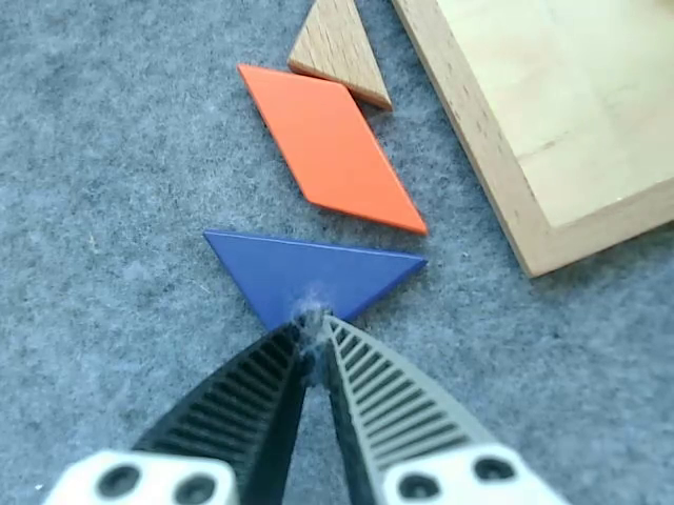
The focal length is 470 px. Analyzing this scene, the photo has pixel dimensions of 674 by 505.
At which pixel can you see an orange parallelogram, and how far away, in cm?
[332,147], 13.5 cm

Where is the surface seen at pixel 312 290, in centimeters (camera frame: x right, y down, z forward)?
(-0.7, 1.1, 13.2)

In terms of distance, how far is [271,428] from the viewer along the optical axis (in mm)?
88

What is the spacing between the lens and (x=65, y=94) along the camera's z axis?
166mm

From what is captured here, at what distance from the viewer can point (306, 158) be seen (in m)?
0.136

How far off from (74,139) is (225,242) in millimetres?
72

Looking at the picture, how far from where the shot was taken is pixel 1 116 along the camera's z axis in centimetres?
17.1

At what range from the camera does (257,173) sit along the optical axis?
0.149 metres

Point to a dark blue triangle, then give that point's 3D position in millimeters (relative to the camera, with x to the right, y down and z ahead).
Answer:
[311,276], at (-7, 7, 133)

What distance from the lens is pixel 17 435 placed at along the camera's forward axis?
0.158 metres

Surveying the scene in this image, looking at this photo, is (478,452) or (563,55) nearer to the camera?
(478,452)

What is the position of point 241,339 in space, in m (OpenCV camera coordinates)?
(-0.029, 0.027, 0.145)

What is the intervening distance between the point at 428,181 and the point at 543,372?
6.1cm

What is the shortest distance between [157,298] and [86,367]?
3.3 centimetres

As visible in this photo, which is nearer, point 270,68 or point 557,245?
point 557,245

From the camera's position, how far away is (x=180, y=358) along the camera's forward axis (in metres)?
0.148

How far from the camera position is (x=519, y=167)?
0.125 metres

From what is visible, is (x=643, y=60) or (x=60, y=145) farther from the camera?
(x=60, y=145)

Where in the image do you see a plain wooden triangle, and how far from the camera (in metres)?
(337, 47), 0.137 metres

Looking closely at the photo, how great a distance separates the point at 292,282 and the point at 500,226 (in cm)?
6.0
